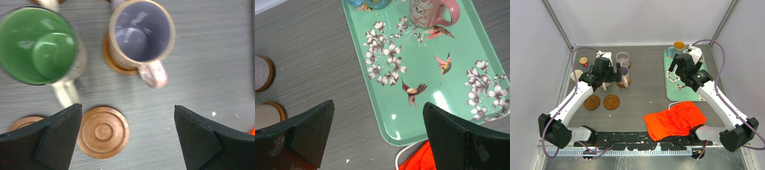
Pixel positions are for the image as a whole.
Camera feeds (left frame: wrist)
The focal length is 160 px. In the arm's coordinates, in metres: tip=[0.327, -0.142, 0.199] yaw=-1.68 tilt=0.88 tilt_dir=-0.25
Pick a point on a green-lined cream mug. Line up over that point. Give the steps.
Green-lined cream mug: pixel (37, 45)
Spot straight below the gripper: (114, 95)
Offset right in the picture: about -0.142 m
Offset up in the picture: about 0.093 m
Picture right, in the arm's axes = (cos(yaw), sin(yaw)) = (cos(-1.68), sin(-1.68)) = (-0.109, -0.994)
Picture up, in the arm's axes = (-sin(yaw), cos(yaw)) = (0.994, -0.109)
Move = offset right * picture right + offset up * picture up = -0.142 * (-0.109, -0.994) + 0.093 * (0.994, -0.109) = (0.108, 0.131) m
Target = tip + move = (0.327, -0.142) + (0.108, 0.131) = (0.435, -0.011) m
Distance to move = sqrt(0.108^2 + 0.131^2) = 0.170 m
Lined up before moving (within 0.02 m)? 0.170 >= 0.02, so no
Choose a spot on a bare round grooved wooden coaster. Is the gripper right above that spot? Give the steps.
Bare round grooved wooden coaster: pixel (103, 132)
Spot straight below the gripper: (114, 95)
Offset right in the picture: about -0.024 m
Offset up in the picture: about -0.077 m
Picture right, in the arm's axes = (cos(yaw), sin(yaw)) = (cos(-1.68), sin(-1.68)) = (-0.109, -0.994)
Picture up, in the arm's axes = (-sin(yaw), cos(yaw)) = (0.994, -0.109)
Move = offset right * picture right + offset up * picture up = -0.024 * (-0.109, -0.994) + (-0.077) * (0.994, -0.109) = (-0.074, 0.032) m
Target = tip + move = (0.327, -0.142) + (-0.074, 0.032) = (0.253, -0.110) m
Distance to move = sqrt((-0.074)^2 + 0.032^2) = 0.081 m
Lined up (within 0.02 m)? 0.081 >= 0.02, so no
